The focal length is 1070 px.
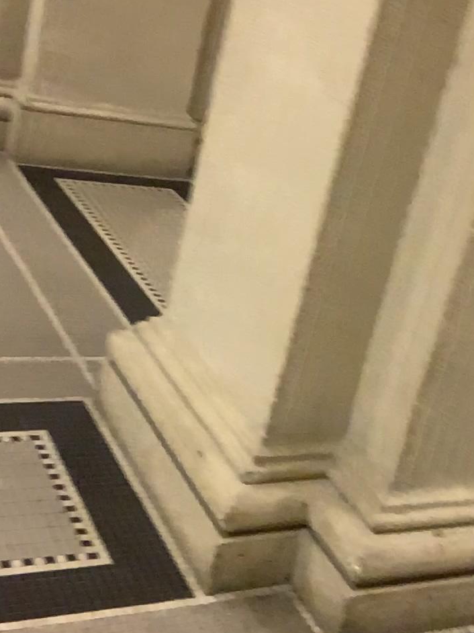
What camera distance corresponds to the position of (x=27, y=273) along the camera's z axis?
3.17 metres

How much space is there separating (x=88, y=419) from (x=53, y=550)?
1.64 ft

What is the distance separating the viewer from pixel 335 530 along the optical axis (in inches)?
76.8

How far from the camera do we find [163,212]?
13.0 ft

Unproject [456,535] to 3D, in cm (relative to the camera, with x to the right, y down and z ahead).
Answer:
(41, 41, 202)

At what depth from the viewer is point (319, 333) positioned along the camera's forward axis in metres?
1.97

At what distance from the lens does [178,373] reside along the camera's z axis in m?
2.28

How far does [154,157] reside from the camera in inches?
170

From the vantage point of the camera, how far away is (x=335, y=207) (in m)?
1.85

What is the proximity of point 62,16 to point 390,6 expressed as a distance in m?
2.53

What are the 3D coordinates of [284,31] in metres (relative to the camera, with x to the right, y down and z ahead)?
(0.09, -0.53, 1.96)

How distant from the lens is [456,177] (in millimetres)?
1792

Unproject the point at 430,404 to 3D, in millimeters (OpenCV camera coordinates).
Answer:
(350, 159, 1925)

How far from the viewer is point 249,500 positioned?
1982mm
